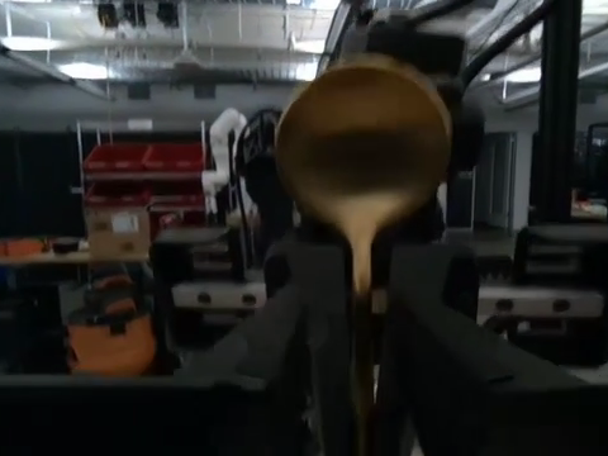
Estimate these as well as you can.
left-right and up-down from the tool axis to the gold spoon	3 mm right, 43 mm up
fingertip plane to the gold spoon	28 mm
